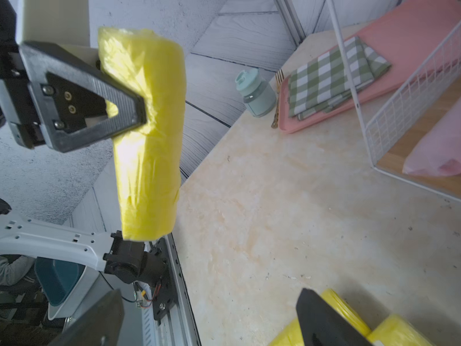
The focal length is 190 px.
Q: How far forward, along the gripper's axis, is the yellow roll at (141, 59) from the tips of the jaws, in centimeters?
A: Roughly 6.1 centimeters ahead of the tips.
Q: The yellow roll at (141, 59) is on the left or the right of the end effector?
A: Left, judging by the image.
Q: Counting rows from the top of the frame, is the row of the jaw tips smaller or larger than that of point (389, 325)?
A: The row number is smaller for the jaw tips.
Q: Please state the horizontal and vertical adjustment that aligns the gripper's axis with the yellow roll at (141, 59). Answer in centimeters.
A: It's 4.0 centimeters to the left and 9.7 centimeters up.
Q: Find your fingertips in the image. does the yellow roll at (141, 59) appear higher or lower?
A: The yellow roll at (141, 59) is higher in the image.
